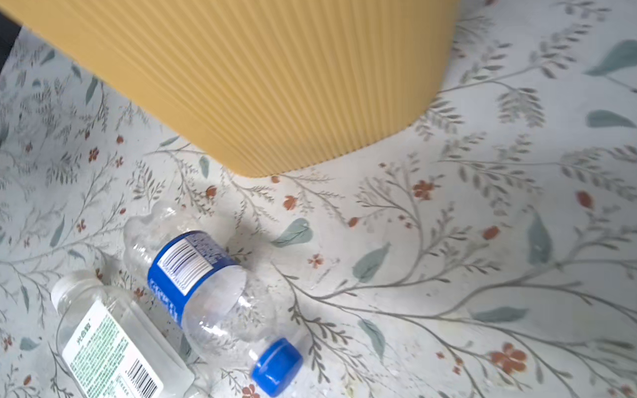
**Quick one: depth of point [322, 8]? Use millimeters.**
140 mm

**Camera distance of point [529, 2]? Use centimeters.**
27.0 cm

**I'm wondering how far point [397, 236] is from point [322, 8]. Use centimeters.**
14.5 cm

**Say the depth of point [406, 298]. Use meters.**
0.223 m

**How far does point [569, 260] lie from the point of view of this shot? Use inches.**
8.2 in

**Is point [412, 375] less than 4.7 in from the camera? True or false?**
false

